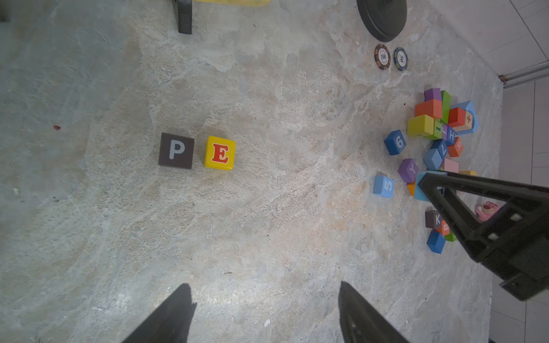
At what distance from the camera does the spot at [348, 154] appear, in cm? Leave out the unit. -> 29.9
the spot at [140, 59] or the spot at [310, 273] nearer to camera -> spot at [140, 59]
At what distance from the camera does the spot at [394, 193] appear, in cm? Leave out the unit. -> 34.7
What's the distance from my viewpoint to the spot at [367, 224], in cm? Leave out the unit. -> 31.6
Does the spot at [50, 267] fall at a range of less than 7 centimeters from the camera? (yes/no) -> No.
